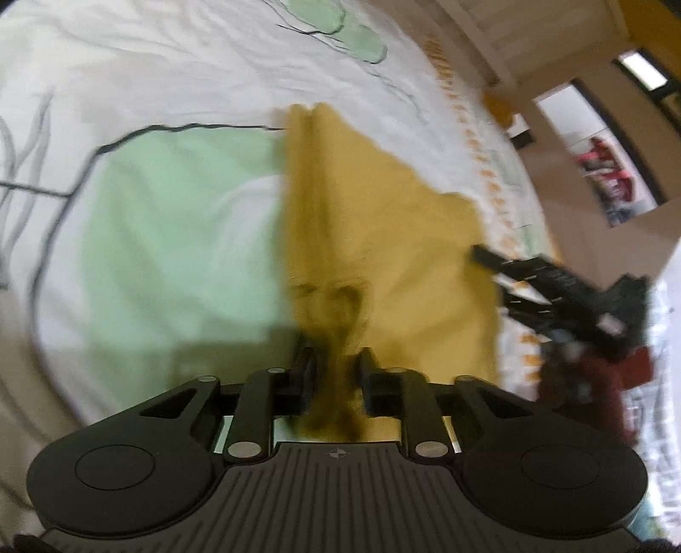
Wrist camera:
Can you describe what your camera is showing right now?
My black gripper is at a mustard-yellow piece of cloth above a white sheet with pale green patches and dark lines, while another black gripper-like device is at the cloth's right side.
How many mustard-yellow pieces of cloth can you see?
I can see one mustard-yellow piece of cloth.
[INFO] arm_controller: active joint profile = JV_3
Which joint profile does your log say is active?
The log says the active joint profile is JV_3.
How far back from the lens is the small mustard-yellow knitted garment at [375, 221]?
18.3 centimetres
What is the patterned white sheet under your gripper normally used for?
Covering a bed or other surface
